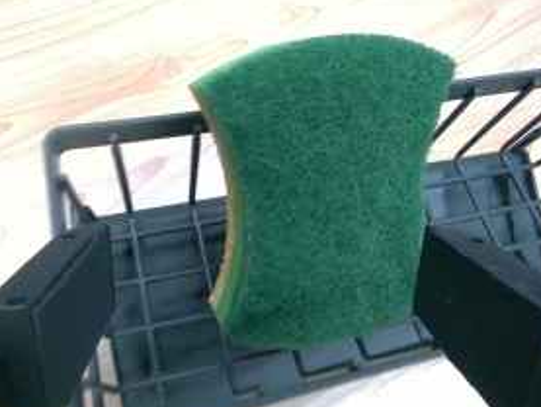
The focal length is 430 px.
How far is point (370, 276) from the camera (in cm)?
14.1
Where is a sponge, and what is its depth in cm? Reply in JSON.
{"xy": [321, 106], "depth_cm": 11.9}
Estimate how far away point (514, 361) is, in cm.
6.9
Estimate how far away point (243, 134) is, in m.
0.119
